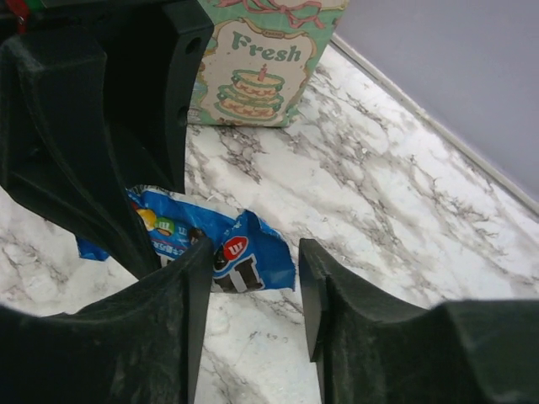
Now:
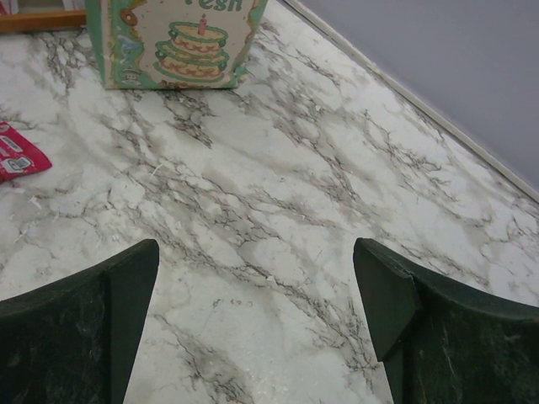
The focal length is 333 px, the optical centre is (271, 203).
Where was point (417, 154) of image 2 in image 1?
[463, 203]
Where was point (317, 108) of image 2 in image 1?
[364, 150]
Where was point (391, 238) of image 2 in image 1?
[431, 288]
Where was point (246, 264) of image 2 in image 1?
[284, 300]
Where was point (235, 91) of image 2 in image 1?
[286, 130]
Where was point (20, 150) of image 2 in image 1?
hidden
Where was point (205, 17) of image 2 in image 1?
[266, 66]
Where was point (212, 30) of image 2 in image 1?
[271, 77]
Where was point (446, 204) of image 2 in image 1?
[493, 258]
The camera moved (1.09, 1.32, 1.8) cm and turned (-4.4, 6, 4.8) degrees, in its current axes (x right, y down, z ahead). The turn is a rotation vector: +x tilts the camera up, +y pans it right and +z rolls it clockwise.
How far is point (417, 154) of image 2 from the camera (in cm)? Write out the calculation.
Same point in image 1: (463, 203)
Lens distortion: small
With the camera's turn undone = (463, 203) rotated by (4.4, -6, -4.8) degrees = (418, 164)
Parallax in y = 164 - 154 = 10 px
Pixels from centre = 164 - 203 = -39 px
Depth = (focal length * move down - pixels from centre * move ahead) / parallax = (333 * 1.32 - (-39) * 1.8) / 10 = (439.56 - (-70.2)) / 10 = 509.76 / 10 = 51.0 cm
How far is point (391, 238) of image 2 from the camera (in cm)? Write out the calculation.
Same point in image 1: (431, 288)
Lens distortion: small
With the camera's turn undone = (431, 288) rotated by (4.4, -6, -4.8) degrees = (393, 247)
Parallax in y = 247 - 238 = 9 px, too small to triangulate
Depth: about 43.3 cm
